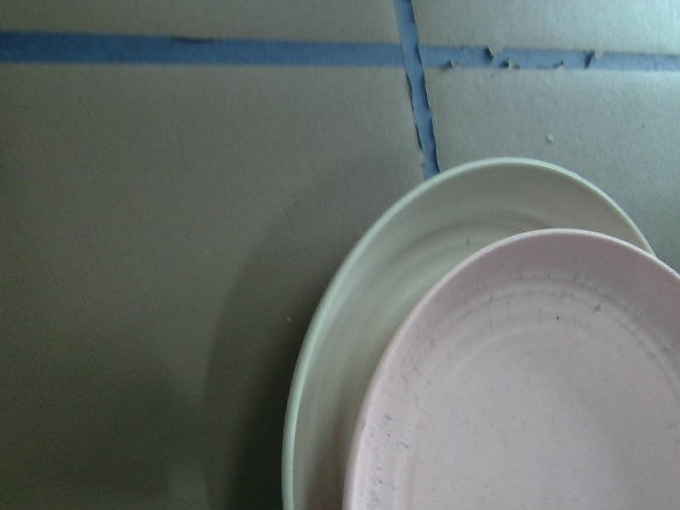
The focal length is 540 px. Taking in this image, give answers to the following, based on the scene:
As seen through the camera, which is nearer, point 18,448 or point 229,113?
point 18,448

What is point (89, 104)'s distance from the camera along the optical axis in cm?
17.6

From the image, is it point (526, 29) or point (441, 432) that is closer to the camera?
point (441, 432)

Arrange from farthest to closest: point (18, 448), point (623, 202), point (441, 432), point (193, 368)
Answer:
1. point (623, 202)
2. point (441, 432)
3. point (193, 368)
4. point (18, 448)

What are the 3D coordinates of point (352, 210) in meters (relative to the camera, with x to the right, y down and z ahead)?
(0.005, -0.018, 0.217)

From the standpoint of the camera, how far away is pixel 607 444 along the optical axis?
23.5 centimetres

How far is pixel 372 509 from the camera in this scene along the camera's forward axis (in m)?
0.187

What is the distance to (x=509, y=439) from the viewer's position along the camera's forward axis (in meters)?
0.218

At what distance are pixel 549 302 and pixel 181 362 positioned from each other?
14.6 centimetres

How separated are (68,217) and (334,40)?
0.122m

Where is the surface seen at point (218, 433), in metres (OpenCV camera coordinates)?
(-0.042, 0.062, 0.186)

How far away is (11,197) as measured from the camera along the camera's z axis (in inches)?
6.44

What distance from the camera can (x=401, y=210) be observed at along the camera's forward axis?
0.683 ft

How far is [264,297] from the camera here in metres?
0.197

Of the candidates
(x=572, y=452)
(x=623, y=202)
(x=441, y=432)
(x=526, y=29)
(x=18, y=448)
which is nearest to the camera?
(x=18, y=448)

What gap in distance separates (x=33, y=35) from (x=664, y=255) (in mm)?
323

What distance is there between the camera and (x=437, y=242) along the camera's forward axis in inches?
8.77

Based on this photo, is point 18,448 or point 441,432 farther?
point 441,432

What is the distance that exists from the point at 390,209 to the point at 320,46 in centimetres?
7.1

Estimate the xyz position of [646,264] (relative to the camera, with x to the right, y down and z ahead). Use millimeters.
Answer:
(127, 4, 224)

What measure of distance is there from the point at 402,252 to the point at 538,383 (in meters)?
0.080

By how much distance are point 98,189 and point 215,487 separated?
0.107m

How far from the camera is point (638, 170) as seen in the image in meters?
0.306
